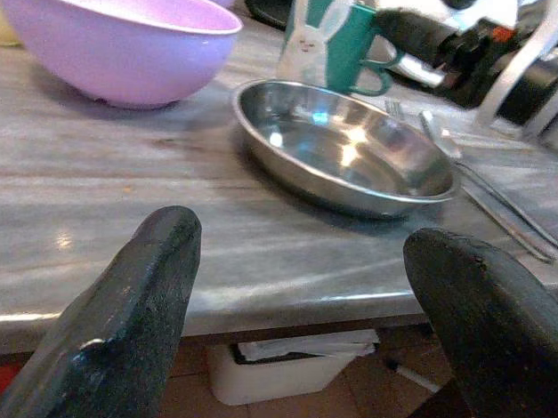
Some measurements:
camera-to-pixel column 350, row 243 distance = 7.4in
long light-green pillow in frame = No
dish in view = Yes
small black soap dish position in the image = Can't see any small black soap dish
